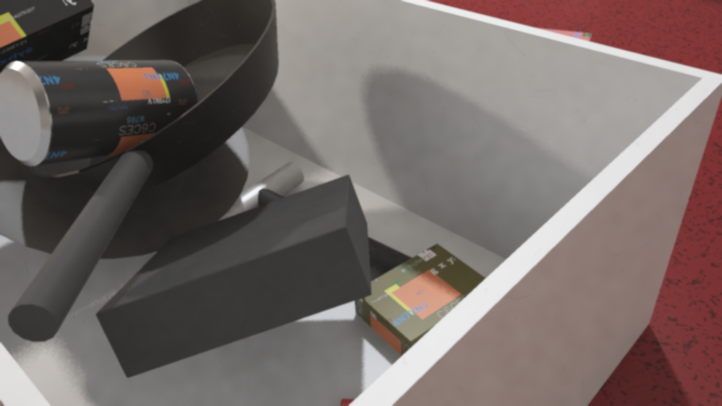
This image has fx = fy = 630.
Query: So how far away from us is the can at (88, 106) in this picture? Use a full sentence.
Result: The camera is separated from the can at (88, 106) by 0.402 m.
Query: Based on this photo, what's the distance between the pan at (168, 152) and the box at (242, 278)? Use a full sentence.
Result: Taking depth into account, the pan at (168, 152) and the box at (242, 278) are 0.127 m apart.
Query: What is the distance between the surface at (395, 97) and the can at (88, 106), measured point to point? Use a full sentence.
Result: The distance of the surface at (395, 97) from the can at (88, 106) is about 0.277 m.
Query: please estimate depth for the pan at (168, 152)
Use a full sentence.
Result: Seen from the camera, the pan at (168, 152) lies at a depth of 0.444 m.
